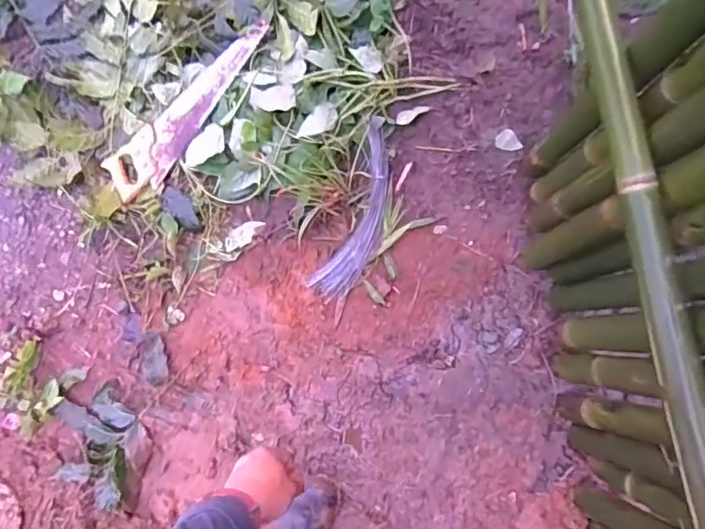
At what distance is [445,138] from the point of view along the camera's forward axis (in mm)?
1023

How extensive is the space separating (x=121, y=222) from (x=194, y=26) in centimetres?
45.2

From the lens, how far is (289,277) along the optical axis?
43.06 inches

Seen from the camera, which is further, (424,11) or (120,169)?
(120,169)

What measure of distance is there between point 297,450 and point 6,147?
987mm

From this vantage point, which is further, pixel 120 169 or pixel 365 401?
pixel 120 169

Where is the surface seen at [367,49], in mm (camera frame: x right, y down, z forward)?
(30, -423, 1015)

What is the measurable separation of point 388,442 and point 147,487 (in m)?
0.519

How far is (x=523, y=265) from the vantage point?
992 mm

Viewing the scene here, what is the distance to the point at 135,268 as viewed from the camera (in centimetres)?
114.6

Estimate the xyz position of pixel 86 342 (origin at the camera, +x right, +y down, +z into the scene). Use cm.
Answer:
(-59.5, 17.5, 115.3)

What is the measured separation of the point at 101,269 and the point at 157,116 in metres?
0.367

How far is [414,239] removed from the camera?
1.025m

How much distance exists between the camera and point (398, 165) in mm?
1034

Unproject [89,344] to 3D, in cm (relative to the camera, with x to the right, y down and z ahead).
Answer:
(-58.6, 17.8, 115.1)

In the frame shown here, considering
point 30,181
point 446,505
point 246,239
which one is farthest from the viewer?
point 30,181

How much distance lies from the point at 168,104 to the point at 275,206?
1.108 feet

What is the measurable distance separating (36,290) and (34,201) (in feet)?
0.707

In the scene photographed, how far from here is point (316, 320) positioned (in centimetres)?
105.5

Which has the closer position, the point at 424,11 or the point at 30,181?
the point at 424,11

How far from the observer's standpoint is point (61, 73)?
1196mm

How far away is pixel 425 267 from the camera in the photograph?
1019mm

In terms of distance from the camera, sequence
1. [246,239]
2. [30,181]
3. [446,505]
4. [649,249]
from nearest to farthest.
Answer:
[649,249] → [446,505] → [246,239] → [30,181]
